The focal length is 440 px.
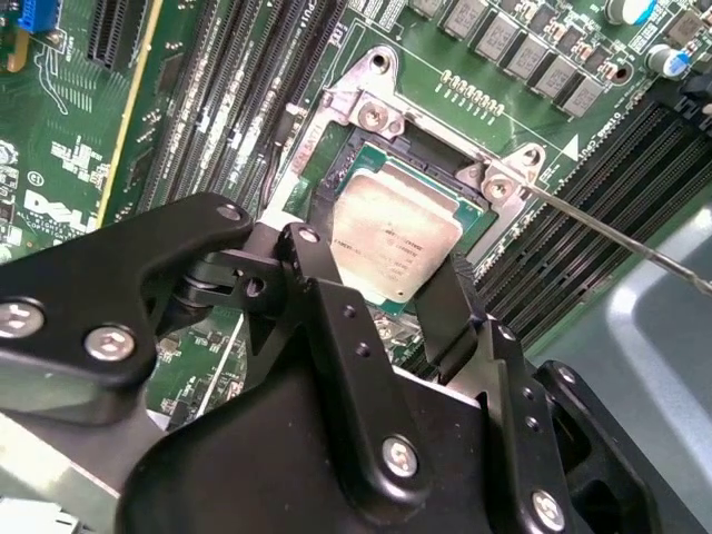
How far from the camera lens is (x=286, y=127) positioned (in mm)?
134

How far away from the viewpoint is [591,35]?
120 mm

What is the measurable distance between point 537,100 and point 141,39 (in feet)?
0.38

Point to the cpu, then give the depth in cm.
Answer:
[395,223], 14.2 cm

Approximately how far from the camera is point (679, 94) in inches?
4.64

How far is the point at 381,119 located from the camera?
129 mm

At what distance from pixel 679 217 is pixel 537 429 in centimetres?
11.0

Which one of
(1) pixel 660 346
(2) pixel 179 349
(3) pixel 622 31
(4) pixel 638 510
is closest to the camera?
(4) pixel 638 510

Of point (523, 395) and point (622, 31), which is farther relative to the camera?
point (622, 31)

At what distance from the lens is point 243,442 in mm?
62

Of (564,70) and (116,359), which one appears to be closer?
(116,359)

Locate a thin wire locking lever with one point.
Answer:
(623,238)

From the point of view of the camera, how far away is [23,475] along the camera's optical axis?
5.9 centimetres

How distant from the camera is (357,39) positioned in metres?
0.12

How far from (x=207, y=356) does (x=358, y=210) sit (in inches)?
3.99

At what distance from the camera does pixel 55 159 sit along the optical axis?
14.3cm

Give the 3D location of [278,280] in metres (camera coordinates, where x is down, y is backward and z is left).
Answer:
(0.004, -0.109, 0.019)

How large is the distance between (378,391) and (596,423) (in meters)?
0.06

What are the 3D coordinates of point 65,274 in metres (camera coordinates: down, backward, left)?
(0.002, -0.070, 0.047)
